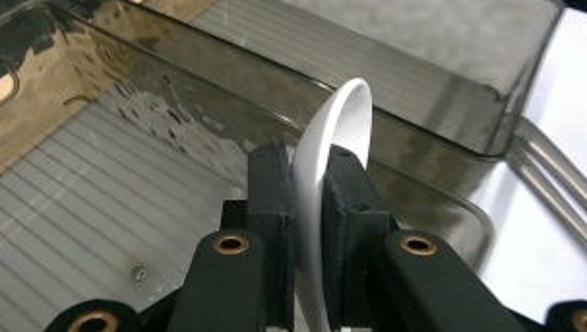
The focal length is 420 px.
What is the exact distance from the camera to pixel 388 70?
0.32 m

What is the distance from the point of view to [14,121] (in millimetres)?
245

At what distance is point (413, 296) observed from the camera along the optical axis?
2.38 inches

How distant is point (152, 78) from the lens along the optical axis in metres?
0.22

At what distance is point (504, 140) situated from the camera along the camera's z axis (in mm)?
187

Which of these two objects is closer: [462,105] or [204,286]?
[204,286]

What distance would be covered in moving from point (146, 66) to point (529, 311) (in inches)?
9.23

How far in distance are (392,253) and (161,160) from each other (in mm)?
212

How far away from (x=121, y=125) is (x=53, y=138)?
0.141ft

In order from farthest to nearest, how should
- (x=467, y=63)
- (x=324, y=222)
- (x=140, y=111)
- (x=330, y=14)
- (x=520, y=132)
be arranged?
(x=330, y=14), (x=467, y=63), (x=520, y=132), (x=140, y=111), (x=324, y=222)

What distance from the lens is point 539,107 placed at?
31.2 centimetres

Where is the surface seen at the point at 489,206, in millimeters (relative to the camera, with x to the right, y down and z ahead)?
(115, 24, 259)

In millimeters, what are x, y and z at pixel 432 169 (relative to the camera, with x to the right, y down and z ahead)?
(62, 2, 192)

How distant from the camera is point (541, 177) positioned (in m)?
0.27

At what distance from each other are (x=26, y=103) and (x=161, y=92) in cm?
9.7

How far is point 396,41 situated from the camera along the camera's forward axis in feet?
1.10

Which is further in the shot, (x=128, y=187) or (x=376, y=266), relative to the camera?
(x=128, y=187)

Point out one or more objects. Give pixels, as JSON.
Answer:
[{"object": "white spoon", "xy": [339, 125]}]
